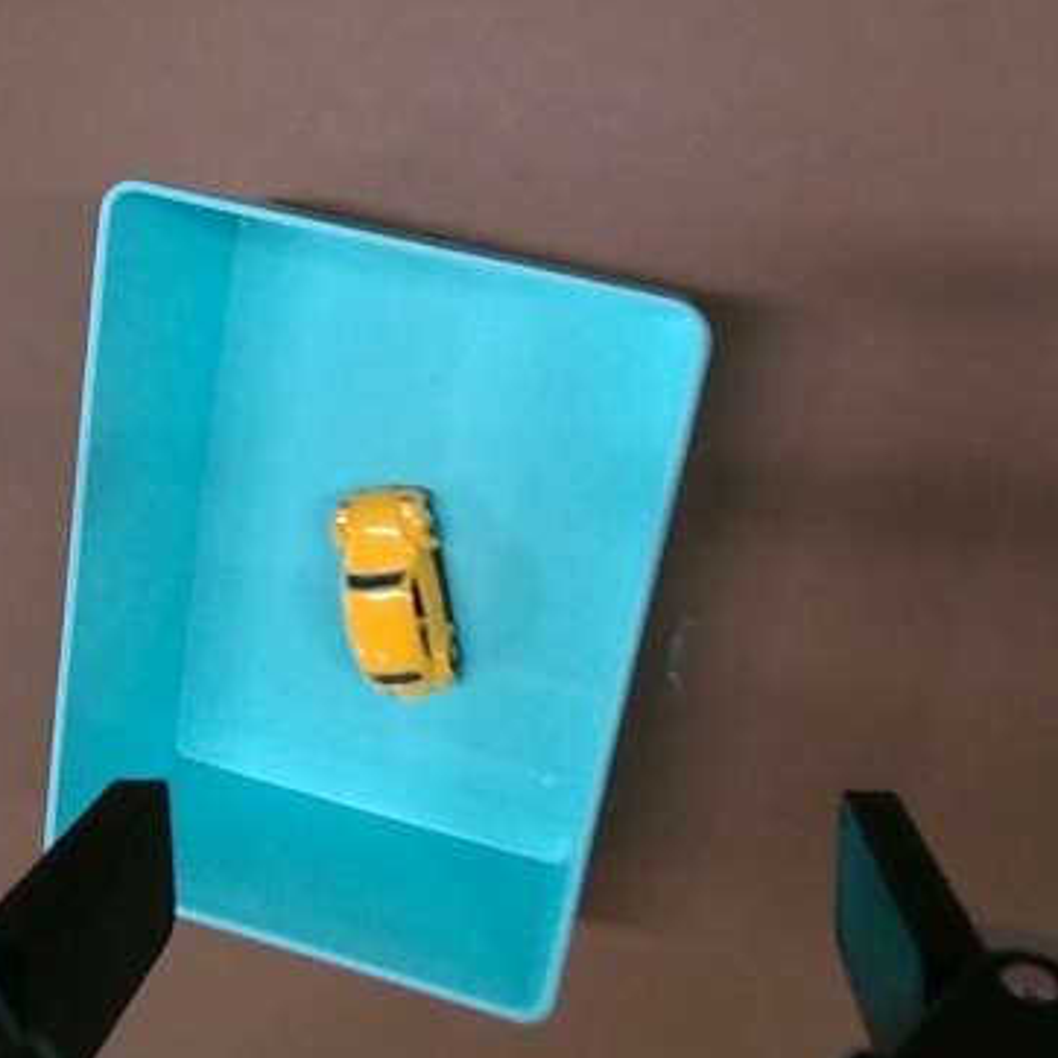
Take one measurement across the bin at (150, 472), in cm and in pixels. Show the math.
True size ≈ 32.2 cm
Edges: (254, 937), (414, 242)
Size in pixels = √((414 - 254)² + (937 - 242)²) = 713 px
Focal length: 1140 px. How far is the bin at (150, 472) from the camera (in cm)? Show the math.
Distance from the camera = focal length × true size / size in pixels = 1140 × 32.2 / 713 = 51.5 cm
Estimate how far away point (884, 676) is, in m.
0.533
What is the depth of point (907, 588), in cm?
52.2
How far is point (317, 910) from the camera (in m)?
0.518
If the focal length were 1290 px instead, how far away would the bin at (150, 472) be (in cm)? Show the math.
Distance from the camera = focal length × true size / size in pixels = 1290 × 32.2 / 713 = 58.3 cm
